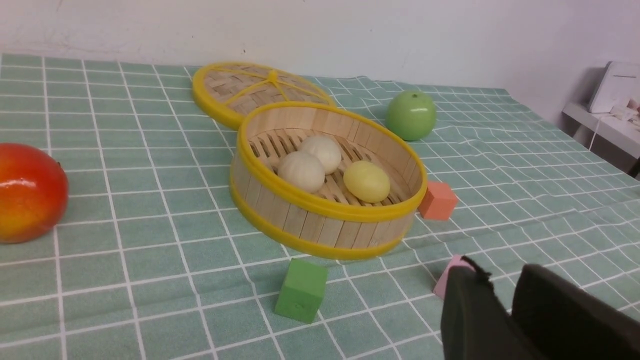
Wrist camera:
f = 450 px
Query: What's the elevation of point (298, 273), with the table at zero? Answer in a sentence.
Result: Its height is 1.3 in.
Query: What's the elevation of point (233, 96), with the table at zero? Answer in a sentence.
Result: Its height is 0.7 in.
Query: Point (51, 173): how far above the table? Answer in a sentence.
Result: It's 2.3 in up.
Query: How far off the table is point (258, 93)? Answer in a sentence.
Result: Its height is 0.8 in.
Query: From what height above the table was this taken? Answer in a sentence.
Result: The camera is at 11.8 in.
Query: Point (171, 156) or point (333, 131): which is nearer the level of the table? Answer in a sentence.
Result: It's point (171, 156).
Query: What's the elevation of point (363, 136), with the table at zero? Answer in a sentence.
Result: Its height is 1.7 in.
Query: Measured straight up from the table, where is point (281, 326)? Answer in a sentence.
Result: It's 0.0 in up.
